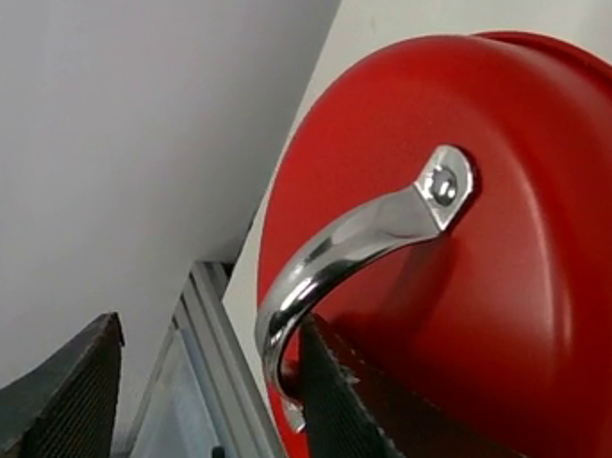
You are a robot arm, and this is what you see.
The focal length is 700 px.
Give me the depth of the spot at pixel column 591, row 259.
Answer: 9.8 centimetres.
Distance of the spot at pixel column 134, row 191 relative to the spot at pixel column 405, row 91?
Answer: 48.8 centimetres.
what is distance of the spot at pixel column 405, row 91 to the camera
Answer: 12.7 centimetres.
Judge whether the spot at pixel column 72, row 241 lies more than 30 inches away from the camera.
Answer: No.
